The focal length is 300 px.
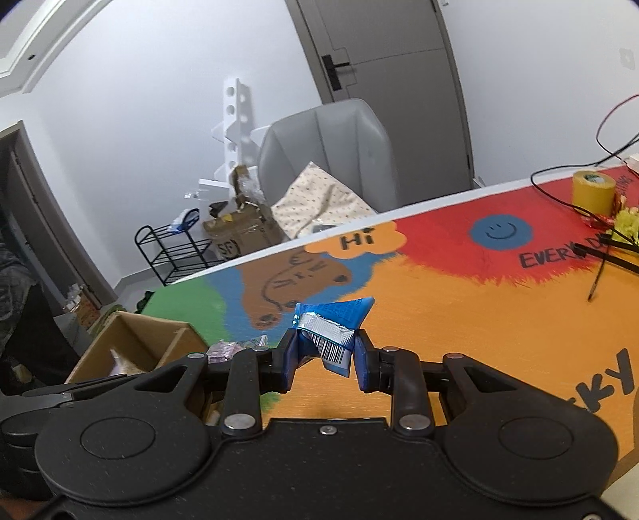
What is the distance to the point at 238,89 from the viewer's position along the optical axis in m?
1.528

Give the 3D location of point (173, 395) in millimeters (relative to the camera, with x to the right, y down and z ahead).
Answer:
(-40, 34, 63)

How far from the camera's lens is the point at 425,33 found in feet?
4.392

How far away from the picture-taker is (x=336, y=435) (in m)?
0.054

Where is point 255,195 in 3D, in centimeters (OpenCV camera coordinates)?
(-43.6, -41.2, 172.4)

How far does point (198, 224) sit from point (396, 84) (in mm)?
1568

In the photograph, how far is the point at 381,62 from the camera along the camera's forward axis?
1476 mm

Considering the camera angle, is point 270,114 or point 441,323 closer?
point 441,323

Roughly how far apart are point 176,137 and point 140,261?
1.247 metres

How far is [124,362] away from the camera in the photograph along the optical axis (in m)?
0.261

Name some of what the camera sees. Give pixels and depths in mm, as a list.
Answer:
- blue snack packet [333, 320]: 136 mm

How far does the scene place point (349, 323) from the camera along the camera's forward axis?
13.4 centimetres

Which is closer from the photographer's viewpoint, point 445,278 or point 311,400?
point 311,400

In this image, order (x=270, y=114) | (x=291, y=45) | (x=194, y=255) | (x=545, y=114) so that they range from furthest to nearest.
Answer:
(x=194, y=255) > (x=270, y=114) > (x=291, y=45) > (x=545, y=114)

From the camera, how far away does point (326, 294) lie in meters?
0.388

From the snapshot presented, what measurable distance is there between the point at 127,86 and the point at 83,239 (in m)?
1.473

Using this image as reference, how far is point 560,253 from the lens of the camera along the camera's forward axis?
0.296 meters

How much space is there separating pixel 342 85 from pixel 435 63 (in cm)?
61.0
